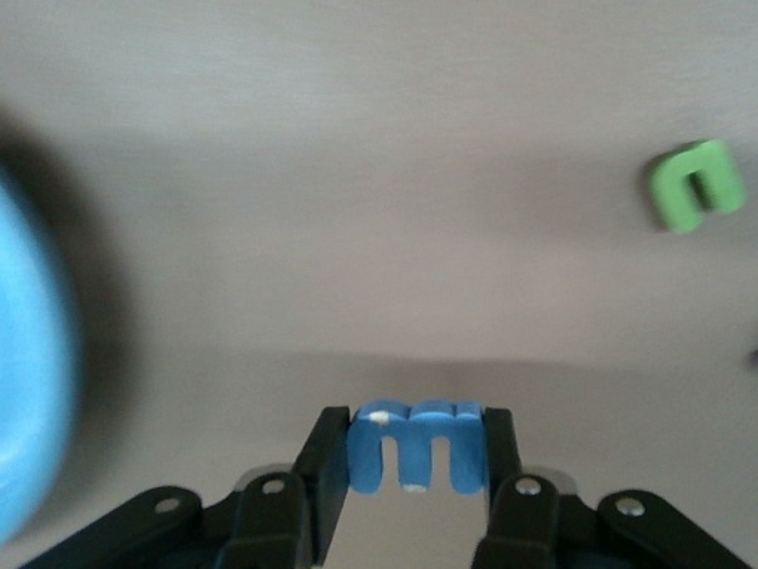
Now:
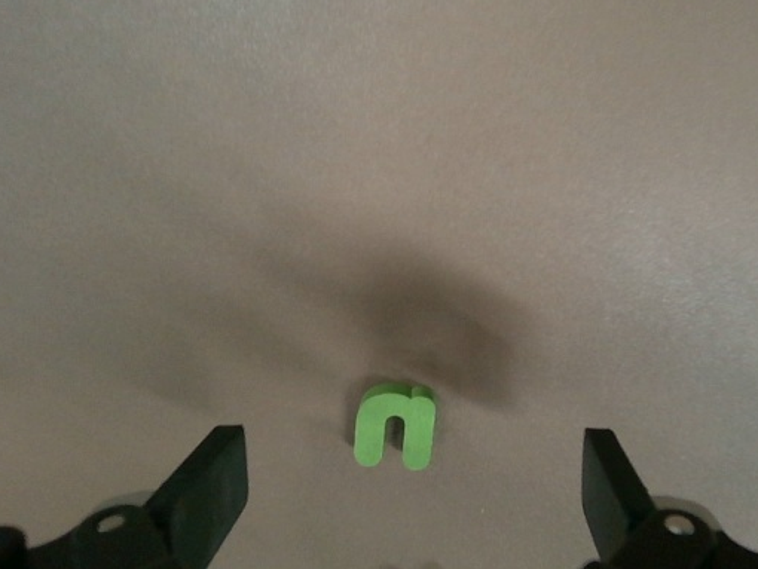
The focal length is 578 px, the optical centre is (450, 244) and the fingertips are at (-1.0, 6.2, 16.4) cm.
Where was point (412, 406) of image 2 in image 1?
[699, 155]
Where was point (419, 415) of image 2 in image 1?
[710, 158]
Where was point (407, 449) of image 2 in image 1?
[717, 195]
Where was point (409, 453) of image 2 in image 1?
[721, 197]
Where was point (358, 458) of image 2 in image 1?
[677, 228]
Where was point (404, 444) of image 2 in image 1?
[711, 194]
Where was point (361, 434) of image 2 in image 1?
[667, 206]
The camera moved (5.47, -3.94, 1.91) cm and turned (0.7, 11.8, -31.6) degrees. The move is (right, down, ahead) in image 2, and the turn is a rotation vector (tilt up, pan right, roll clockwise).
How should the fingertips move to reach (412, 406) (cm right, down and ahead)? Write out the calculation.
In image 1: (699, 155)
Lens distortion: small
With the camera's turn undone = (699, 155) rotated by (-0.7, -11.8, 31.6) degrees = (580, 271)
Disparity in x = 580 - 412 = 168 px
Pixels from centre = 580 - 450 = 130 px
Depth = (focal length * move right - pixels from centre * move ahead) / disparity = (578 * 5.47 - 130 * 1.91) / 168 = (3161.66 - 248.3) / 168 = 2913.36 / 168 = 17.3 cm
Right of the camera = (x - centre x) * depth / focal length = (412 - 450) * 17.3 / 578 = -1.1 cm
Down from the camera = (y - centre y) * depth / focal length = (406 - 244) * 17.3 / 578 = 4.8 cm
Offset = (right, down, depth) - fingertips = (-1.1, 4.8, 17.3) - (-1.0, 6.2, 16.4) = (-0.1, -1.4, 0.9) cm
Between the fingers? maybe
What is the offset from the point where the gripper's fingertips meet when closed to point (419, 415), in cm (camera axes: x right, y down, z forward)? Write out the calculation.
In image 1: (710, 158)
Lens distortion: small
With the camera's turn undone = (710, 158) rotated by (-0.7, -11.8, 31.6) degrees = (586, 278)
Disparity in x = 586 - 419 = 167 px
Pixels from centre = 586 - 450 = 136 px
Depth = (focal length * move right - pixels from centre * move ahead) / disparity = (578 * 5.47 - 136 * 1.91) / 167 = (3161.66 - 259.76) / 167 = 2901.9 / 167 = 17.4 cm
Right of the camera = (x - centre x) * depth / focal length = (419 - 450) * 17.4 / 578 = -0.9 cm
Down from the camera = (y - centre y) * depth / focal length = (415 - 244) * 17.4 / 578 = 5.1 cm
Offset = (right, down, depth) - fingertips = (-0.9, 5.1, 17.4) - (-1.0, 6.2, 16.4) = (0.1, -1.1, 1.0) cm
Between the fingers? maybe
